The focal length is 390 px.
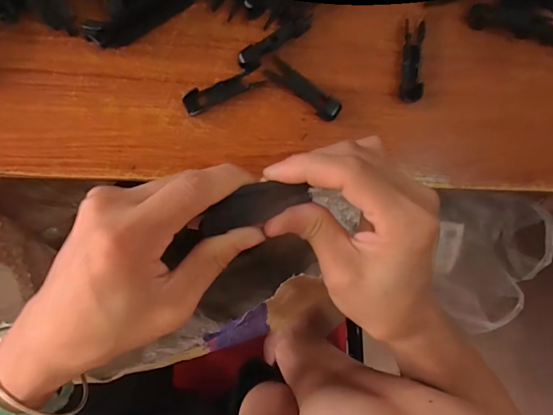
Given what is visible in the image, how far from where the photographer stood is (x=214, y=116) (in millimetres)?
256

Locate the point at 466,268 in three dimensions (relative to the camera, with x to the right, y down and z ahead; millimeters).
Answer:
(390, 125, 796)

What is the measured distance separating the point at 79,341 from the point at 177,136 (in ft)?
0.448

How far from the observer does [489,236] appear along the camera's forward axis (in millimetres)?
774

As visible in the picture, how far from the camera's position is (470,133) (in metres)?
0.289

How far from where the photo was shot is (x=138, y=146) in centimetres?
24.9

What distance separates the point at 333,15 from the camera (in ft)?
0.866

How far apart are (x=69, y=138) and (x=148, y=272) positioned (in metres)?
0.132

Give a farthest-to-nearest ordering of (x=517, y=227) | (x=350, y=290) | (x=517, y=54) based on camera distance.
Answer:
(x=517, y=227) → (x=517, y=54) → (x=350, y=290)

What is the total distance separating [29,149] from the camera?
23.9 cm

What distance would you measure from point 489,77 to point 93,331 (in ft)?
1.007

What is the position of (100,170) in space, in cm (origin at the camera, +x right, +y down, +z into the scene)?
(-11.2, -2.4, 24.6)

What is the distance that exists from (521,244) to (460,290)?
15.0 cm

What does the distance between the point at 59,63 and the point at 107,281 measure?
16.1 centimetres

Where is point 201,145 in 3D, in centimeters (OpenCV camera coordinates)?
(-4.9, -4.1, 25.7)

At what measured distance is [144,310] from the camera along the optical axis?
0.167 m

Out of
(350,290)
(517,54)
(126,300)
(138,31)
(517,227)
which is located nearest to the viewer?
(126,300)

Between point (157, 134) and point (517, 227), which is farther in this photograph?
point (517, 227)

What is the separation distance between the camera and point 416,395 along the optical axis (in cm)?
22.9

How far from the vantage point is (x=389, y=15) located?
0.274m

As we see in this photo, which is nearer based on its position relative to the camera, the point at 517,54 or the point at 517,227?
the point at 517,54

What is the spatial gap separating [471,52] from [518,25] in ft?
0.132

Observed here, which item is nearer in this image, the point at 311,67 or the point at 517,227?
the point at 311,67
